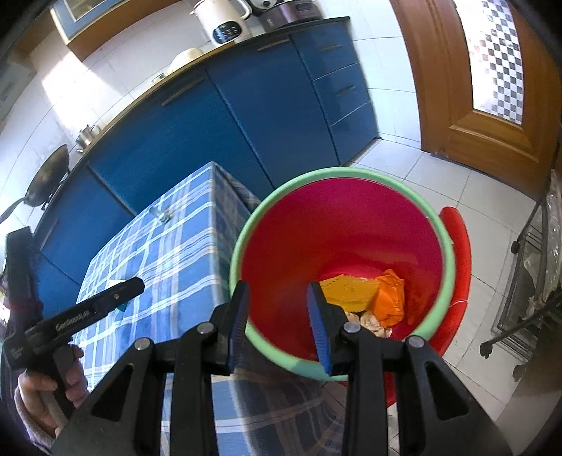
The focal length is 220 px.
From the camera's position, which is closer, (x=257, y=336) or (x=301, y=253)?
(x=257, y=336)

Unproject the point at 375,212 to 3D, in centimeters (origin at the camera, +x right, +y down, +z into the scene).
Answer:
(13.6, -2.8, 28.4)

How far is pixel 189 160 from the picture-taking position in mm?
632

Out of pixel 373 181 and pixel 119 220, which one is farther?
pixel 119 220

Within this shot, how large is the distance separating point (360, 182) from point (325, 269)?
0.207 m

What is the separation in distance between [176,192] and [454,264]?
1.660 ft

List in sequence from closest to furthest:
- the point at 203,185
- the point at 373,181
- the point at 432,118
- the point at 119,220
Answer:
the point at 373,181 < the point at 203,185 < the point at 119,220 < the point at 432,118

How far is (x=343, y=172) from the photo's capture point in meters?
0.269

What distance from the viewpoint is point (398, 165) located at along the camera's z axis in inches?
38.03

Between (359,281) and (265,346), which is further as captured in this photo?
(359,281)

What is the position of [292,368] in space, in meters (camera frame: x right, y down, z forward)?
(0.010, 0.110, 0.147)

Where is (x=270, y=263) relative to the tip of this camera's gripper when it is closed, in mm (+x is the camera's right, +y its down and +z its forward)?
(-14, 9, 176)

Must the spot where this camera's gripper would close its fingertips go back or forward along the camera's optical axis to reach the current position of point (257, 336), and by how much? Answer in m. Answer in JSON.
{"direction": "forward", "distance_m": 0.047}

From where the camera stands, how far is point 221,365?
0.208 feet

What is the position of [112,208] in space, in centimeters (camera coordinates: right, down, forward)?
(-53.9, -7.4, 53.9)

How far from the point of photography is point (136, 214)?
1.959ft

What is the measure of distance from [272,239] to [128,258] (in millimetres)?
304

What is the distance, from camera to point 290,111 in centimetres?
75.6

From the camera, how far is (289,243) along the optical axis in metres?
0.327

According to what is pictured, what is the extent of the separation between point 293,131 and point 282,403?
2.851ft

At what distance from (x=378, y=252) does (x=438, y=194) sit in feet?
2.343

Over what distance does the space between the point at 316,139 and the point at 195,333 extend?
3.136 feet

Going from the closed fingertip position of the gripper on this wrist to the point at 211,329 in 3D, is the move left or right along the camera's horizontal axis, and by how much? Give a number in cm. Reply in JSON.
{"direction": "left", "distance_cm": 2.8}

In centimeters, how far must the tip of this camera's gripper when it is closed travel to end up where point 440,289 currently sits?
13.8

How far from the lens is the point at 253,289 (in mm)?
259

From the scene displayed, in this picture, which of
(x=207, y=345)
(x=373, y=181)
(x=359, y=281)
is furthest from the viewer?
(x=359, y=281)

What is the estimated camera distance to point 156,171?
22.98 inches
